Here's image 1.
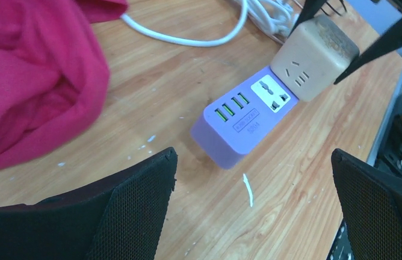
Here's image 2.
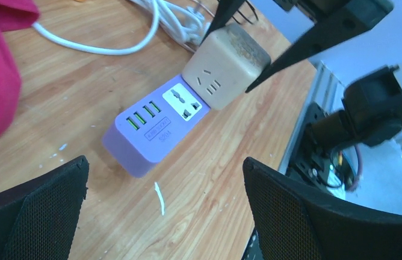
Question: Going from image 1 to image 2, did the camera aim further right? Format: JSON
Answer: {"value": "yes"}

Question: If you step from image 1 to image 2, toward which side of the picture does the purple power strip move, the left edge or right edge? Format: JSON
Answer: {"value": "left edge"}

